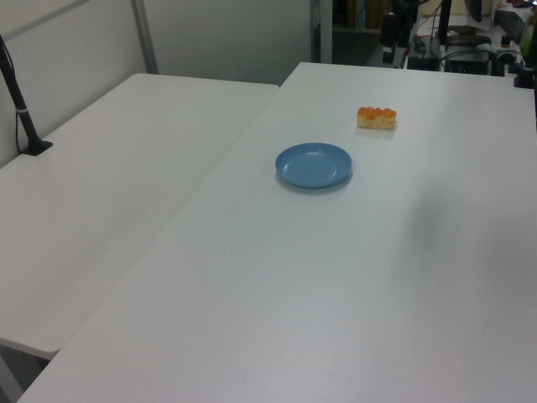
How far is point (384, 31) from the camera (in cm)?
98.4
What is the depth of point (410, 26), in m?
1.064
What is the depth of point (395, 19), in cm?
96.4
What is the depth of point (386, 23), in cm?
97.5
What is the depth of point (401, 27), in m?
1.000
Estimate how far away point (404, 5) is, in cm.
98.2
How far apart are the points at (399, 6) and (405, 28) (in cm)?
10.9
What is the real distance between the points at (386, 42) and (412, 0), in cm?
8.8
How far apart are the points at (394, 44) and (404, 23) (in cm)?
4.2
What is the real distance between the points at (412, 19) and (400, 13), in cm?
7.1
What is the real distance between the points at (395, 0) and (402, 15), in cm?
3.3
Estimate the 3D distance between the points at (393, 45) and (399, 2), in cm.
7.9
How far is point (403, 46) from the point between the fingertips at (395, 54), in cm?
4.3
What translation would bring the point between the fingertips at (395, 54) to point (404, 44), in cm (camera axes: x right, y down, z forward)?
2.5, -2.8, 2.3
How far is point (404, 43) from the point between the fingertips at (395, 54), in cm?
4.4
